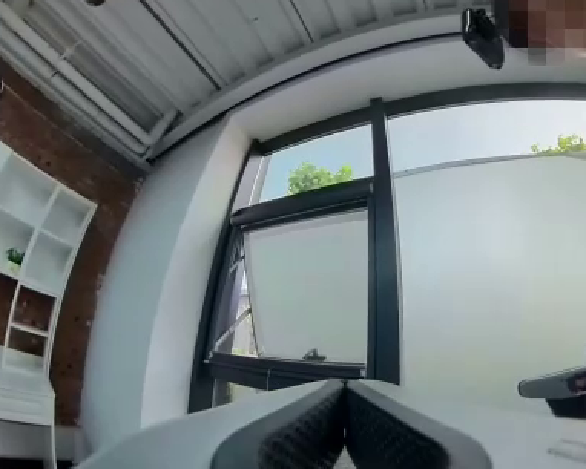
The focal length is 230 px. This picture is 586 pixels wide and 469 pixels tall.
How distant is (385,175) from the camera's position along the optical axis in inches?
38.02

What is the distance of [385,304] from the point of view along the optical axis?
703 mm

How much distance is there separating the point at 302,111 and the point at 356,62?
469mm

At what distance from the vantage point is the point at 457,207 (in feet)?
2.706

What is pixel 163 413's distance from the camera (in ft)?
2.728

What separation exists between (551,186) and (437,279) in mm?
689

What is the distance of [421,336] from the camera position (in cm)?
68.4

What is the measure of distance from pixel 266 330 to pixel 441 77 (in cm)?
172.9

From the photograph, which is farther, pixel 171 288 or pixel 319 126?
pixel 319 126

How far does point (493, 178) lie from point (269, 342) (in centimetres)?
134.1

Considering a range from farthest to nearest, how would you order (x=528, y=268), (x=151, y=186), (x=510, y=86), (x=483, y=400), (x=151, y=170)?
(x=151, y=170) > (x=151, y=186) > (x=510, y=86) > (x=528, y=268) > (x=483, y=400)

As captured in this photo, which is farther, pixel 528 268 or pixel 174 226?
pixel 174 226

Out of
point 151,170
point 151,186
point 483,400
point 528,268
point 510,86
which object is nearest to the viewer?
point 483,400

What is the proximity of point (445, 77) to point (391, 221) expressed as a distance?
3.352ft

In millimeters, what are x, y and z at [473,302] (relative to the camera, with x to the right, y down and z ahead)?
(629, 229, 633)

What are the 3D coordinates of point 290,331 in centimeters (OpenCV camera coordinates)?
(-2.2, 47.0, 106.5)

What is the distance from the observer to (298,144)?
166.4cm

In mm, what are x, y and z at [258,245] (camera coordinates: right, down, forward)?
(-207, 67, 1399)

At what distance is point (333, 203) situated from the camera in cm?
108.2

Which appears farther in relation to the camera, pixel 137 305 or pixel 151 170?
pixel 151 170

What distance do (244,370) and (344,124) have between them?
1500 millimetres

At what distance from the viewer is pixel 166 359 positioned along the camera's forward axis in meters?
0.941

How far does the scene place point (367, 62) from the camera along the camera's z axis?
1.119m
